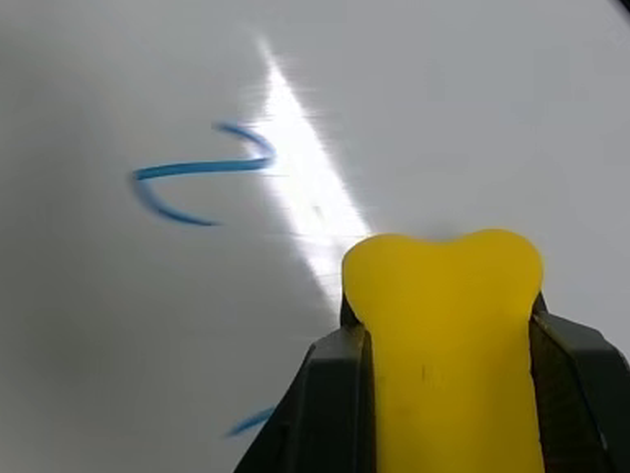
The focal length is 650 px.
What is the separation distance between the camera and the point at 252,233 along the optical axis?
0.132 m

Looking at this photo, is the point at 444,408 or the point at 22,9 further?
the point at 22,9

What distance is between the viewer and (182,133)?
14.0 centimetres

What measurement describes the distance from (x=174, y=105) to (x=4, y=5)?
0.045 m

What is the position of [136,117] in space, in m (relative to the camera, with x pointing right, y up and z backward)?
(-0.037, 0.025, -0.141)

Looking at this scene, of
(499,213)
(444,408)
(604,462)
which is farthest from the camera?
(499,213)

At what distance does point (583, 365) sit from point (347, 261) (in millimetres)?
41

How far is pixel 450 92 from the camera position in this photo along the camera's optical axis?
140mm

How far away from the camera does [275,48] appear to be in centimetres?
14.5

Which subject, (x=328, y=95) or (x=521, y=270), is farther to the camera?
(x=328, y=95)

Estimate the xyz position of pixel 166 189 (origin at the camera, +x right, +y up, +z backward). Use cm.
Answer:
(-3.0, 0.9, -13.6)

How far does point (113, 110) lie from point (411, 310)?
8.2 cm

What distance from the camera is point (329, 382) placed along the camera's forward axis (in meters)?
0.077

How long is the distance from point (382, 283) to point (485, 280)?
0.053ft

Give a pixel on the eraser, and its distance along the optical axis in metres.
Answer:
(450, 432), 0.084 metres

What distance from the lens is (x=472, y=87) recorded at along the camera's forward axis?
14.0 centimetres

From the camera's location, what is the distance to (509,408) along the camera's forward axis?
8.5cm

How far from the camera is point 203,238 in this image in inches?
5.19
